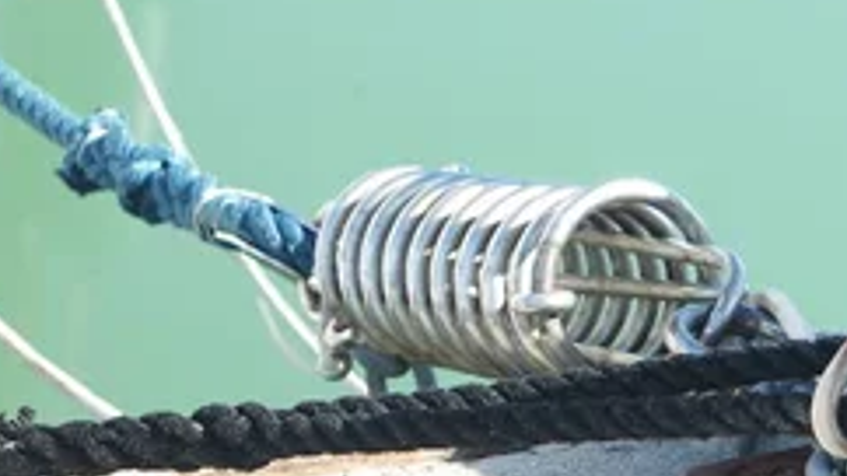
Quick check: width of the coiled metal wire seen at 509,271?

~0.12 meters

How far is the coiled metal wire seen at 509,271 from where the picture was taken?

~2.40 meters

